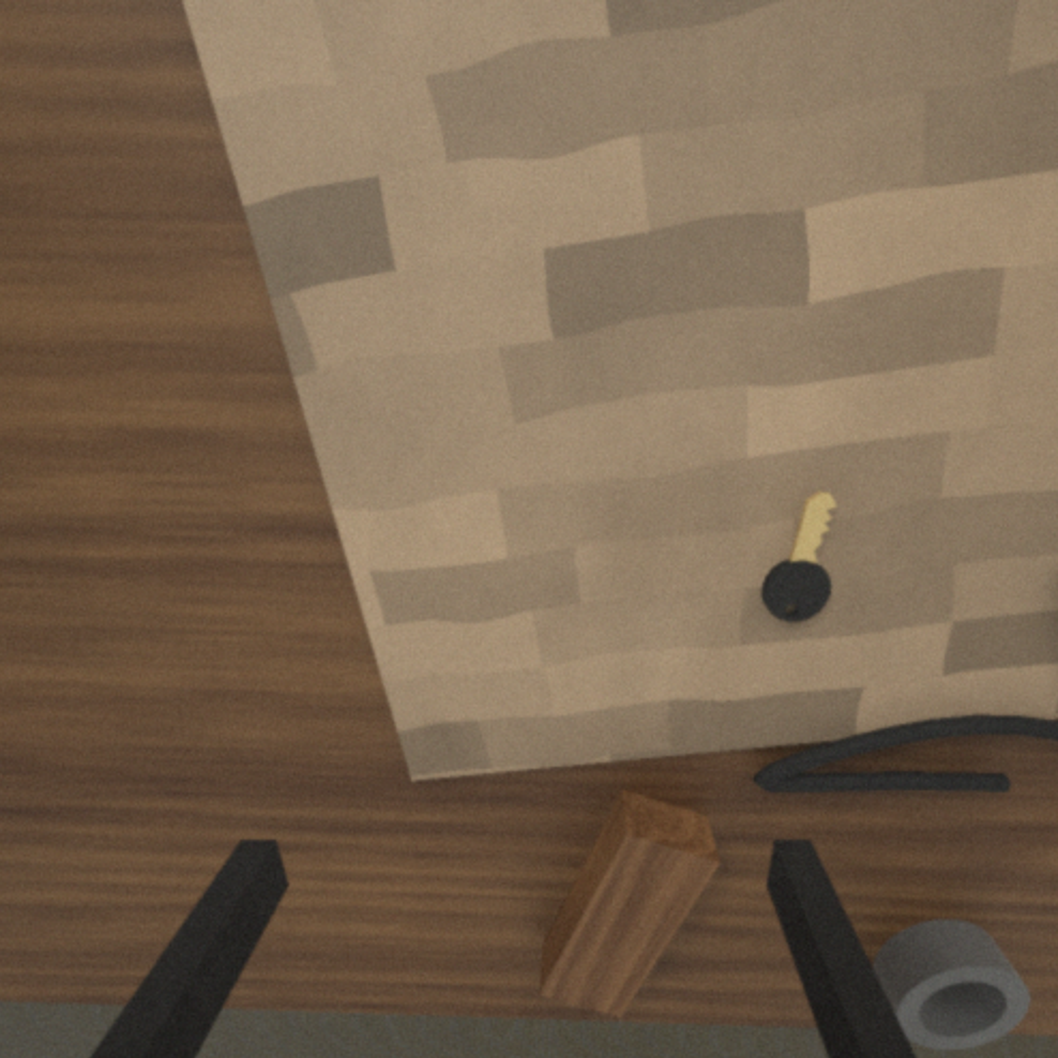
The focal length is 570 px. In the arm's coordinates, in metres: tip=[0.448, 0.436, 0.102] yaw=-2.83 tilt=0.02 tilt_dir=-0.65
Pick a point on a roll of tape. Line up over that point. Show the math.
Roll of tape: at (956, 1007)
Going straight down, the gripper lands at: (548, 664)
Offset right in the picture ≈ 0.162 m
Offset up in the picture ≈ -0.153 m
Picture right, in the arm's axes = (cos(yaw), sin(yaw)) = (cos(-2.83), sin(-2.83)) = (-0.952, -0.307)
Picture up, in the arm's axes = (-sin(yaw), cos(yaw)) = (0.307, -0.952)
Move = offset right × picture right + offset up × picture up = 0.162 × (-0.952, -0.307) + (-0.153) × (0.307, -0.952) = (-0.201, 0.096) m
New position = tip + move = (0.448, 0.436) + (-0.201, 0.096) = (0.247, 0.532) m
Distance to move = √((-0.201)² + 0.096²) = 0.223 m
Lined up before the move (within 0.02 m)? 0.223 ≥ 0.02, so no
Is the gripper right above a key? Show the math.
Key: at (802, 568)
Going straight down, the gripper lands at: (548, 664)
Offset right in the picture ≈ 0.074 m
Offset up in the picture ≈ 0.033 m
Picture right, in the arm's axes = (cos(yaw), sin(yaw)) = (cos(-2.83), sin(-2.83)) = (-0.952, -0.307)
Picture up, in the arm's axes = (-sin(yaw), cos(yaw)) = (0.307, -0.952)
Move = offset right × picture right + offset up × picture up = 0.074 × (-0.952, -0.307) + 0.033 × (0.307, -0.952) = (-0.060, -0.054) m
New position = tip + move = (0.448, 0.436) + (-0.060, -0.054) = (0.388, 0.382) m
Distance to move = √((-0.060)² + (-0.054)²) = 0.081 m
Lined up (within 0.02 m)? 0.081 ≥ 0.02, so no
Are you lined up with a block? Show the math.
Block: at (626, 902)
Going straight down, the gripper lands at: (548, 664)
Offset right in the picture ≈ 0.026 m
Offset up in the picture ≈ -0.082 m
Picture right, in the arm's axes = (cos(yaw), sin(yaw)) = (cos(-2.83), sin(-2.83)) = (-0.952, -0.307)
Picture up, in the arm's axes = (-sin(yaw), cos(yaw)) = (0.307, -0.952)
Move = offset right × picture right + offset up × picture up = 0.026 × (-0.952, -0.307) + (-0.082) × (0.307, -0.952) = (-0.050, 0.070) m
New position = tip + move = (0.448, 0.436) + (-0.050, 0.070) = (0.398, 0.506) m
Distance to move = √((-0.050)² + 0.070²) = 0.086 m
Lined up (within 0.02 m)? 0.086 ≥ 0.02, so no
